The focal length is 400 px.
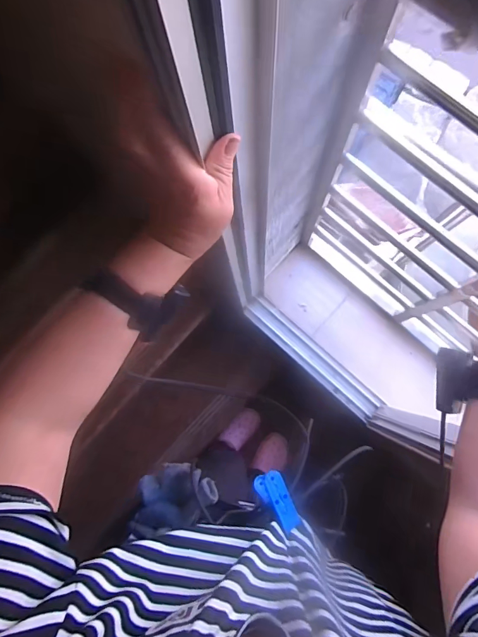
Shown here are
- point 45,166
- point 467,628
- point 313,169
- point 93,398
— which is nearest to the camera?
point 467,628

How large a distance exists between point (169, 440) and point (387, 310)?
80.5cm

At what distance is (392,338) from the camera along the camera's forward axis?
1052 millimetres

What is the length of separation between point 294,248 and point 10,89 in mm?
858

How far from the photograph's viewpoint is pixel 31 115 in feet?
3.692

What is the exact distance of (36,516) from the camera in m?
0.273

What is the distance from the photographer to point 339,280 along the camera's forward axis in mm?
1116

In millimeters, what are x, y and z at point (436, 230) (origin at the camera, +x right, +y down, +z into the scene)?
(314, -140, 630)

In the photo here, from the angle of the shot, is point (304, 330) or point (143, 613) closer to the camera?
point (143, 613)

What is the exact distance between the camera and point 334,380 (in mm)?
1053

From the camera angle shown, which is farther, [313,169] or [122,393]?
[122,393]

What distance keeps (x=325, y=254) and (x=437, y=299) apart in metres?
0.348

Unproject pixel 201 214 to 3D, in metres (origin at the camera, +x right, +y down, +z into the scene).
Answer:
(-0.031, -0.085, 0.325)

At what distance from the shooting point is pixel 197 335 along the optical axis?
1.191 metres

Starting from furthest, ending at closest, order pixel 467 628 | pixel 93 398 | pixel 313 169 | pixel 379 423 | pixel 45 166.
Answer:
1. pixel 45 166
2. pixel 379 423
3. pixel 313 169
4. pixel 93 398
5. pixel 467 628

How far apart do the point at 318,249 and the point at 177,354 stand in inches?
19.97

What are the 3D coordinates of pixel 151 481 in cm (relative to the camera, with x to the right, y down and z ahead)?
(-10.7, 20.0, 48.7)

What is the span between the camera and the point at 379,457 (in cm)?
113.1

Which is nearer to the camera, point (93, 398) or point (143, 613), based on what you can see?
point (143, 613)

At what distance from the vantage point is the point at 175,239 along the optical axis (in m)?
0.352

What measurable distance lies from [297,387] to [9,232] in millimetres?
1003

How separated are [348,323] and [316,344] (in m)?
0.104

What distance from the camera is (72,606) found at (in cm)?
25.1
